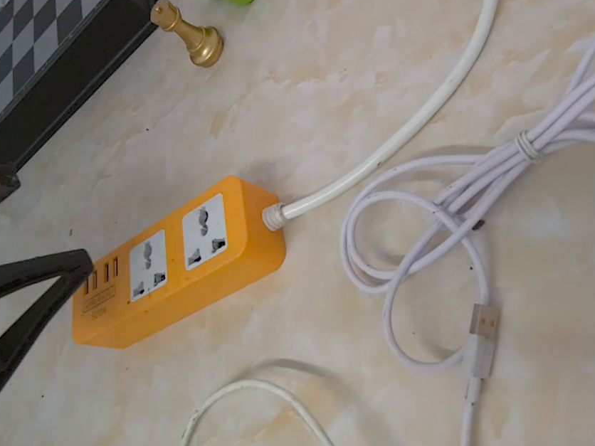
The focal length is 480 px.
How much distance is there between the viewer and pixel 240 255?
26.1 cm

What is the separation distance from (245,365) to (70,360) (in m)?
0.183

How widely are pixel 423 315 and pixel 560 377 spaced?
6.7 cm

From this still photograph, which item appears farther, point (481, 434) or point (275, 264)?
point (275, 264)

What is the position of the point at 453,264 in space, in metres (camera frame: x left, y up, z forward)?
(-0.074, -0.018, 0.215)

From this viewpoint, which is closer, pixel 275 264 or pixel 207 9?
pixel 275 264

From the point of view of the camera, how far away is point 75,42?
0.461 meters

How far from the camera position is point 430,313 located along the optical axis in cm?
21.5

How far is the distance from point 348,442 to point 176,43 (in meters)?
0.331

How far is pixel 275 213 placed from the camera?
0.279 metres

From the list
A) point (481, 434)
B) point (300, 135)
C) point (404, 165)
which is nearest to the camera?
point (481, 434)

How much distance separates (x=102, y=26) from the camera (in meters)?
0.452

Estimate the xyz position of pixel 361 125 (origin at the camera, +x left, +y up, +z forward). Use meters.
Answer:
(-0.039, 0.052, 0.276)

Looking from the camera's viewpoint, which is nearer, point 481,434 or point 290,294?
point 481,434

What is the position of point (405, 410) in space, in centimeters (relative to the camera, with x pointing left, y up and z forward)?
(-5.0, -8.1, 21.0)

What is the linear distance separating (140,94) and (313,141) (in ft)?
0.676

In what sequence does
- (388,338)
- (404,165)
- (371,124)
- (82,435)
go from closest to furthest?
(388,338), (404,165), (371,124), (82,435)

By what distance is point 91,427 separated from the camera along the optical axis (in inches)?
14.13

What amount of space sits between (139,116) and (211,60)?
0.087 meters

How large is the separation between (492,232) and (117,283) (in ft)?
0.755

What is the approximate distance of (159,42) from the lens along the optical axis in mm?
446

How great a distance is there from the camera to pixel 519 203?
202mm

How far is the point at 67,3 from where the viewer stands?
19.31 inches
